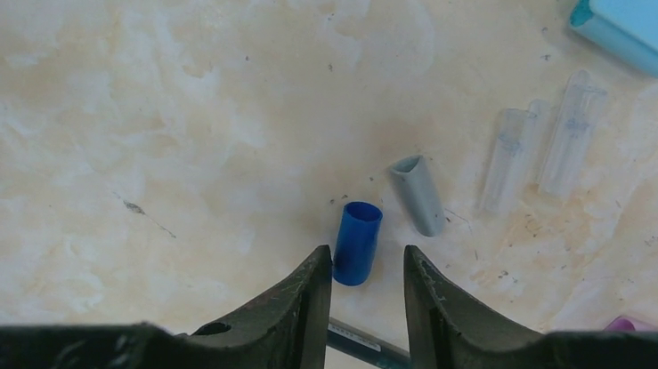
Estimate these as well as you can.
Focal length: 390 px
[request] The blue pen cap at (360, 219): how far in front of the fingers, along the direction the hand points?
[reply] 0.3 inches.
